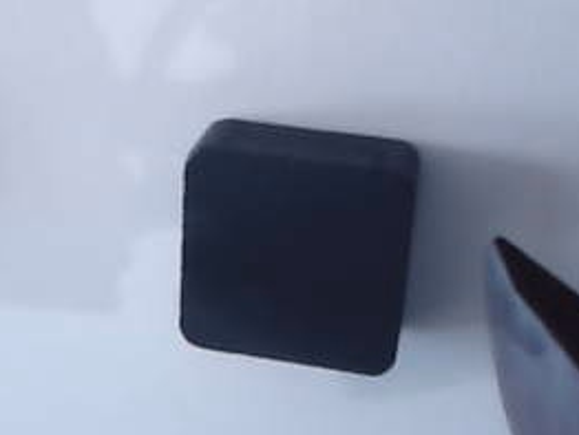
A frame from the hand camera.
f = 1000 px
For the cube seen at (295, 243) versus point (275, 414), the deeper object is point (275, 414).
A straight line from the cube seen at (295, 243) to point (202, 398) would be 4.2 centimeters long.
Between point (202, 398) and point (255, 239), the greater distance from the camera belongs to point (202, 398).
